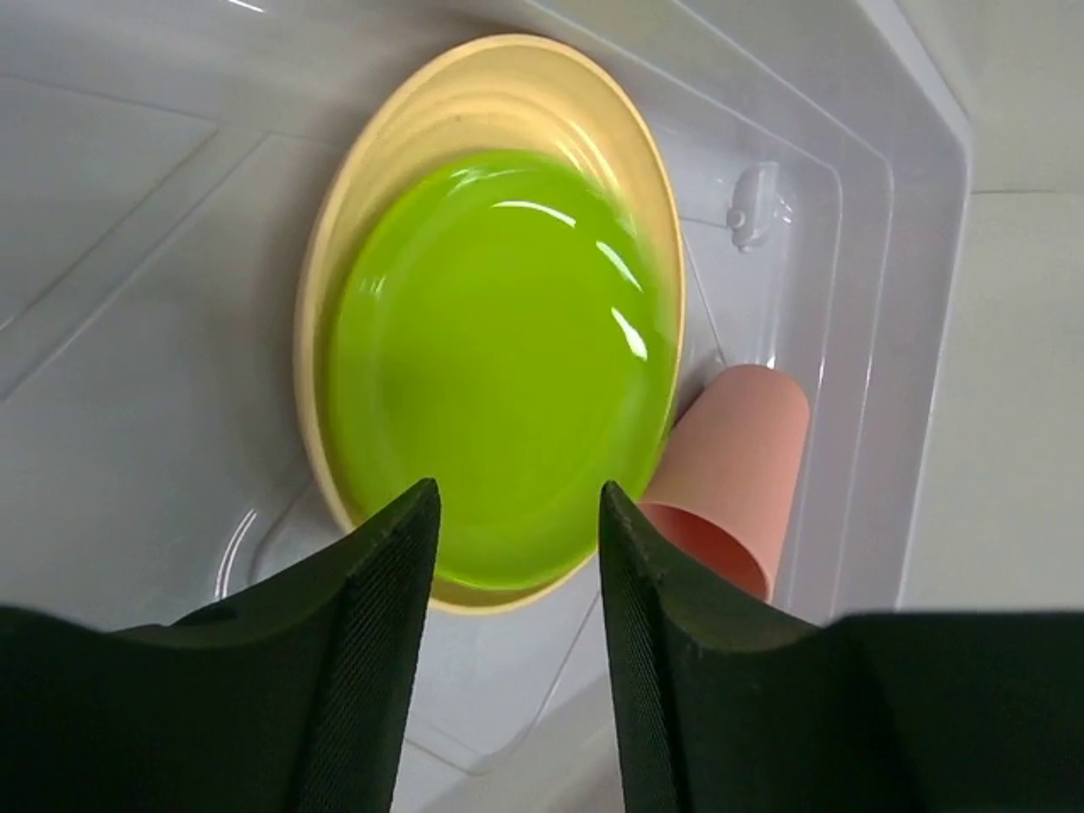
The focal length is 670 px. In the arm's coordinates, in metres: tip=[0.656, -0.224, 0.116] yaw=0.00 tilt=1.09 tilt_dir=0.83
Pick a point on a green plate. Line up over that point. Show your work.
Green plate: at (502, 354)
Spot straight below the gripper: (347, 446)
Gap right in the picture ~ 0.070 m
Gap up in the picture ~ 0.021 m
Picture right, in the arm's axes = (cos(yaw), sin(yaw)) = (cos(0.00), sin(0.00)) = (1.000, 0.000)
Picture up, in the arm's axes = (-sin(yaw), cos(yaw)) = (0.000, 1.000)
Move = gap right * picture right + gap up * picture up = 0.070 * (1.000, 0.000) + 0.021 * (0.000, 1.000) = (0.070, 0.021) m
Target = tip + move = (0.656, -0.224) + (0.070, 0.021) = (0.726, -0.203) m
Distance to move = sqrt(0.070**2 + 0.021**2) = 0.073 m
Lined up before the move (within 0.02 m)? 0.073 >= 0.02, so no
